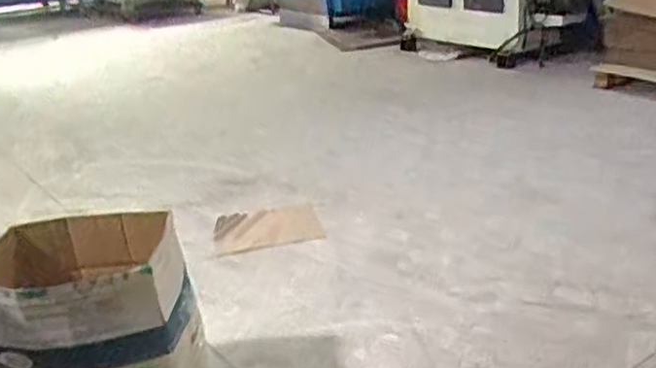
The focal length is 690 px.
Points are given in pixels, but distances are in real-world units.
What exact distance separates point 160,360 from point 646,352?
44.63 inches

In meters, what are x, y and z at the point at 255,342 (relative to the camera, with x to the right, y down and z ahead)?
(-0.190, 0.415, 1.799)

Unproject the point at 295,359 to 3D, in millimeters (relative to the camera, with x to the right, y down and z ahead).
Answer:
(-80, 441, 1710)

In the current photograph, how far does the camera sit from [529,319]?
1.783 metres

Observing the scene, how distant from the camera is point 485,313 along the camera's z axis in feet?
6.008

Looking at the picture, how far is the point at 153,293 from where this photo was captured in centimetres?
136.2

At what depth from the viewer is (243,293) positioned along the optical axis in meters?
2.016

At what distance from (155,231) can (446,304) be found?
799 mm

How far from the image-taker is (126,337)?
1365mm

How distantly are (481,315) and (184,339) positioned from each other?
793mm

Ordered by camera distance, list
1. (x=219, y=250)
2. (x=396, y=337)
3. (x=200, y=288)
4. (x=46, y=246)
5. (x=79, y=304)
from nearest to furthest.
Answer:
(x=79, y=304)
(x=46, y=246)
(x=396, y=337)
(x=200, y=288)
(x=219, y=250)

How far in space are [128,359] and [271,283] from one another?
672mm

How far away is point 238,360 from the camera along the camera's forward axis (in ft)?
5.628

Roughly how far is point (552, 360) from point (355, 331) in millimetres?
514

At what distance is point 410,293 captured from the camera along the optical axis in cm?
189.4

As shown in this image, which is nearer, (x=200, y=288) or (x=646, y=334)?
(x=646, y=334)

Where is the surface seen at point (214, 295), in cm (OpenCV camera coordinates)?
(-33.0, 32.8, 202.4)

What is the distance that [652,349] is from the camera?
1.607 meters

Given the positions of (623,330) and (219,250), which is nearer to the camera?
(623,330)

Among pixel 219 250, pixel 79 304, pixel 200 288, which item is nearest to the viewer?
pixel 79 304

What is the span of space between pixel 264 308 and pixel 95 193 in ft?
3.301

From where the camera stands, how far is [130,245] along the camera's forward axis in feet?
5.243
